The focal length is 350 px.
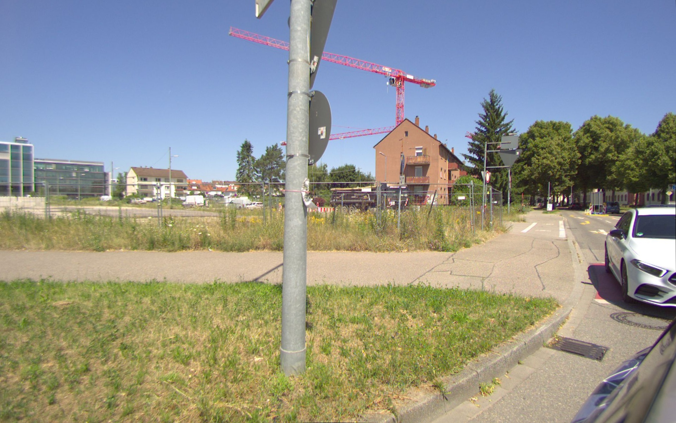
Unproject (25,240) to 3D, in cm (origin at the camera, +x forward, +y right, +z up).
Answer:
(1023, -900, -92)

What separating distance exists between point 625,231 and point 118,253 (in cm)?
1137

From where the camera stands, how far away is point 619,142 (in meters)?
56.6

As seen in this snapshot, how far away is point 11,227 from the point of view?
10.6m

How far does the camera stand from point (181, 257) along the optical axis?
345 inches

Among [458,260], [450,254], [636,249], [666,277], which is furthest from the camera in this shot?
[450,254]

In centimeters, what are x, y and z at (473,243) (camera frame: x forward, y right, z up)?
(1114, 446, -109)

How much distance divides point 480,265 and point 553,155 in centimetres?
7156

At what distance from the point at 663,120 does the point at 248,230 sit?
50.5 meters

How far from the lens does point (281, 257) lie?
8.86 meters

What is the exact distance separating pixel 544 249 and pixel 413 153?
41.1m

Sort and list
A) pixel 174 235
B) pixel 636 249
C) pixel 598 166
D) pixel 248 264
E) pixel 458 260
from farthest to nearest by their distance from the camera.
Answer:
pixel 598 166 → pixel 174 235 → pixel 458 260 → pixel 248 264 → pixel 636 249

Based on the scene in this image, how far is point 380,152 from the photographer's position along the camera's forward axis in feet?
172

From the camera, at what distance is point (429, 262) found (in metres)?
8.36

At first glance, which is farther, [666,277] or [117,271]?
[117,271]

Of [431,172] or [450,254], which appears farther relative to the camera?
[431,172]

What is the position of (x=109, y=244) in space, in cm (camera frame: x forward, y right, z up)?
(1007, -645, -103)

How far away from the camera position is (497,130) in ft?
180

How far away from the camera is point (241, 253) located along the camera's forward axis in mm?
9328

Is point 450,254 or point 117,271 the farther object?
point 450,254

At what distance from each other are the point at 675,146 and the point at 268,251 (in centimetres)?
4842

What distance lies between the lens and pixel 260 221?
437 inches

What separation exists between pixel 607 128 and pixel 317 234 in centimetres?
7352
